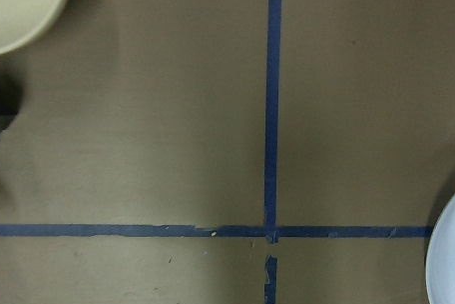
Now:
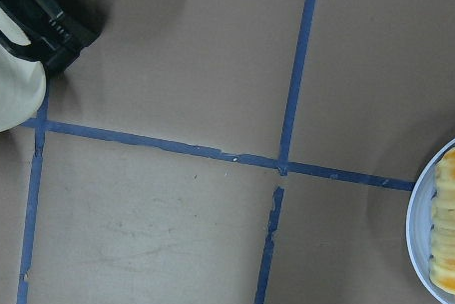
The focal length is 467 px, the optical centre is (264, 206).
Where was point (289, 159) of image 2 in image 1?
[278, 223]
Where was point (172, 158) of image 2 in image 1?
[137, 244]
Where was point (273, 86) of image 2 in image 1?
[246, 142]
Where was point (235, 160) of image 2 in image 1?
[214, 234]
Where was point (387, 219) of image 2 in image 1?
[402, 271]
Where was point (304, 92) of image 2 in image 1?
[284, 143]
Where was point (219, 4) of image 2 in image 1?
[161, 53]
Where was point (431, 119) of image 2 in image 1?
[440, 150]
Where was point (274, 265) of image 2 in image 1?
out of view
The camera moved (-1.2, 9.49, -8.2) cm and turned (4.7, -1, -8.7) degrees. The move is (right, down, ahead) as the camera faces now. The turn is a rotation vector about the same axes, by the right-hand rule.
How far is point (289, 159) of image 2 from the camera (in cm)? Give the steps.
Match in image 1: (278, 223)
Lens distortion: small
Corrected for the turn = (278, 223) rotated by (-4.7, 1, 8.7) degrees = (281, 264)
Shift in y = 264 - 159 = 105 px
Pixels from centre = 264 - 206 = 58 px
Depth = (focal length × move down - pixels from centre × move ahead) / shift = (467 × 9.49 - 58 × (-8.2)) / 105 = (4431.83 - (-475.6)) / 105 = 4907.43 / 105 = 46.7 cm
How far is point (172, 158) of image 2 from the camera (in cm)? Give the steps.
Match in image 1: (137, 244)
Lens distortion: small
Corrected for the turn = (137, 244) rotated by (-4.7, 1, 8.7) degrees = (137, 263)
Shift in y = 263 - 158 = 105 px
Pixels from centre = 263 - 206 = 57 px
Depth = (focal length × move down - pixels from centre × move ahead) / shift = (467 × 9.49 - 57 × (-8.2)) / 105 = (4431.83 - (-467.4)) / 105 = 4899.23 / 105 = 46.7 cm
